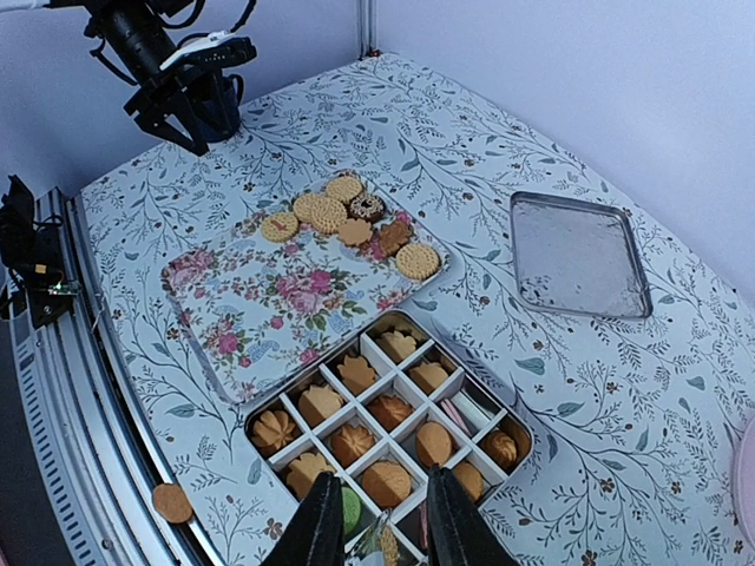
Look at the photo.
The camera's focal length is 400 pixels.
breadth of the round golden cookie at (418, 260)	0.048 metres.
